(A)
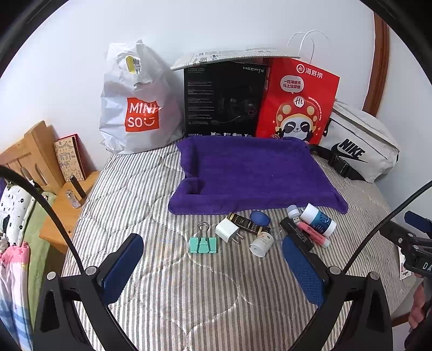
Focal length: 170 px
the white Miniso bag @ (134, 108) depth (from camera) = 32.2 cm
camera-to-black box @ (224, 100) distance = 39.1 cm
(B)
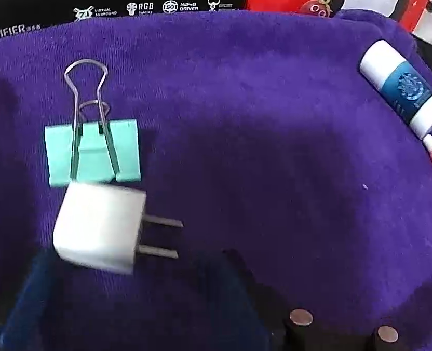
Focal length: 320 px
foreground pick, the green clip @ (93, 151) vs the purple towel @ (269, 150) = the green clip
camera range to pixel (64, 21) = 18.3 cm
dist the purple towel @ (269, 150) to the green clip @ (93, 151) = 9.0 cm
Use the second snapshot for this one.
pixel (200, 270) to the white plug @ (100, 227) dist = 4.7 cm
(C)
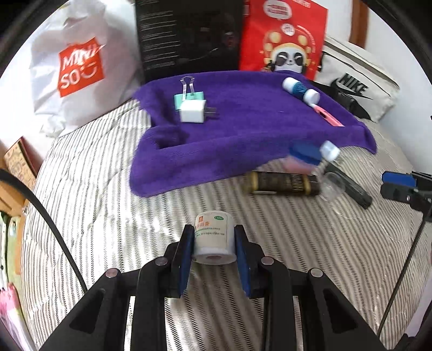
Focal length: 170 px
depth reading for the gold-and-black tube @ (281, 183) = 14.6 cm
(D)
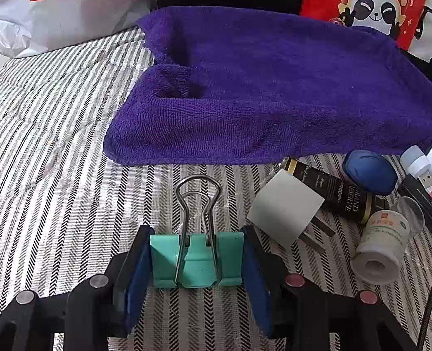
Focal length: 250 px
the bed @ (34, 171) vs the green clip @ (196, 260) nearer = the green clip
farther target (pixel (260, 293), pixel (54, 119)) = pixel (54, 119)
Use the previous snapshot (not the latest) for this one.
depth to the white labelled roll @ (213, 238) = 9.6 cm
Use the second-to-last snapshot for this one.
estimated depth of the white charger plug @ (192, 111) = 18.6 cm
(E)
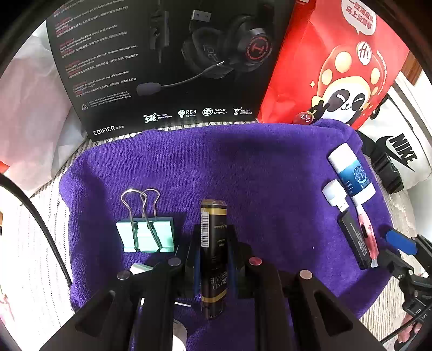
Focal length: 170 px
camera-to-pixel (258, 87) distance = 14.9 cm
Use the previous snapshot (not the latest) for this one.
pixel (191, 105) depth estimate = 13.3 cm
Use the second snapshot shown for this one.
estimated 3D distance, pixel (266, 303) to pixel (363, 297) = 7.9 cm
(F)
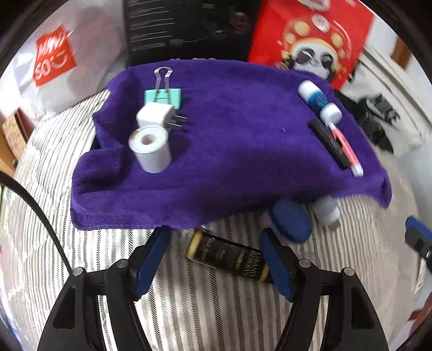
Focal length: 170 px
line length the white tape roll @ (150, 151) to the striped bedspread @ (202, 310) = 12.3 cm
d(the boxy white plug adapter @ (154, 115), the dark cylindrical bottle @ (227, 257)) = 13.4 cm
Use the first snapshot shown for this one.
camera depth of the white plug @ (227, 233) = 25.0 cm
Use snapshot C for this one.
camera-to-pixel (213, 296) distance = 10.0 cm
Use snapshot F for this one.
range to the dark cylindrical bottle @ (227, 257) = 10.8 cm
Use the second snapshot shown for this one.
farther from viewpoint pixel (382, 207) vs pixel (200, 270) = pixel (382, 207)
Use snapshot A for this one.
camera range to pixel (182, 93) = 40.1 cm
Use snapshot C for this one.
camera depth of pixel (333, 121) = 21.7 cm
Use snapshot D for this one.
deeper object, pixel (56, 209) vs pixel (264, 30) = pixel (264, 30)
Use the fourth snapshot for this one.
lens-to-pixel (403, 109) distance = 22.2 cm
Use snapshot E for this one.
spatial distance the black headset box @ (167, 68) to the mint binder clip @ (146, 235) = 13.7 cm
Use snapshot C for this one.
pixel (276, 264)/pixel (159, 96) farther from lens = pixel (159, 96)
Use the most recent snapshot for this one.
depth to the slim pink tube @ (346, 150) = 16.6 cm
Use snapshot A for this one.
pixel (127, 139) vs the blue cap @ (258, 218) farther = pixel (127, 139)
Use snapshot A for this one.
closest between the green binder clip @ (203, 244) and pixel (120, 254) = pixel (120, 254)
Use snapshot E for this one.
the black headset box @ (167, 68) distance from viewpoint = 11.1 cm
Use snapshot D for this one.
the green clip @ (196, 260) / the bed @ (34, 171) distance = 12.7 cm
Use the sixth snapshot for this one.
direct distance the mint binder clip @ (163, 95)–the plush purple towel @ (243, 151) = 11.1 cm
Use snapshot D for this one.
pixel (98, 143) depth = 16.1 cm
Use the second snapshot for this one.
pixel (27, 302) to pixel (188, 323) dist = 6.1 cm
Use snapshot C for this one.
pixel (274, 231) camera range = 12.9 cm
